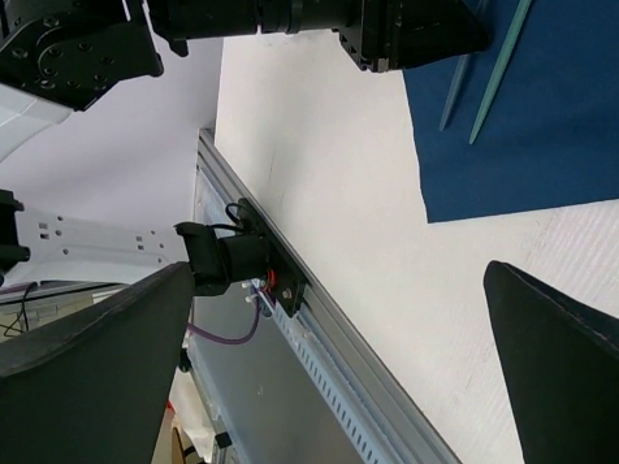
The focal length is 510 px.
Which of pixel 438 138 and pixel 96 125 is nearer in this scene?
pixel 438 138

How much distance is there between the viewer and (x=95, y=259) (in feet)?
1.656

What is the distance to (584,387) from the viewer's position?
8.8 cm

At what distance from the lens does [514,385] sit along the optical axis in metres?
0.125

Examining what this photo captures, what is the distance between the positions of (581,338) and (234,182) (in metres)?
0.723

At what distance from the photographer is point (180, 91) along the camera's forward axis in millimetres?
837

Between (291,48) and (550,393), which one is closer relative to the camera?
(550,393)

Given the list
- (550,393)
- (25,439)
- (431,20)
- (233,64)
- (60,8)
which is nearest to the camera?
(25,439)

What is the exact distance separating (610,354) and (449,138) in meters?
0.326

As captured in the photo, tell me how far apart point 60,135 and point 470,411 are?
701 mm

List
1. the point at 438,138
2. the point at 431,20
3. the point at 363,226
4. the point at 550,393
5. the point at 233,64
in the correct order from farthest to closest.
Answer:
the point at 233,64
the point at 363,226
the point at 438,138
the point at 431,20
the point at 550,393

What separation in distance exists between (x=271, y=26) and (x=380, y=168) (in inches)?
8.43

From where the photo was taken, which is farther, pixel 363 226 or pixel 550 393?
pixel 363 226

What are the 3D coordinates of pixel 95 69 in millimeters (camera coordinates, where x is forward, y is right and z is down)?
(261, -108, -83)

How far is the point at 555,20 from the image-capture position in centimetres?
29.5

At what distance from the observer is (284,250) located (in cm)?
66.1

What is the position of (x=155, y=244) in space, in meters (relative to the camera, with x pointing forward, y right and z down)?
(0.572, -0.169, 0.014)

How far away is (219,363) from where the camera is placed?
99.5cm

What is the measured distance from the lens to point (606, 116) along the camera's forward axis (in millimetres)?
277

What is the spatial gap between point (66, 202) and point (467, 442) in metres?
0.725

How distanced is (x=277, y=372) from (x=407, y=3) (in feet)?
1.882

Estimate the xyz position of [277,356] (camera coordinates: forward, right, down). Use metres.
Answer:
(0.737, -0.045, 0.178)

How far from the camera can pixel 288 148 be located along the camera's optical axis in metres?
0.628
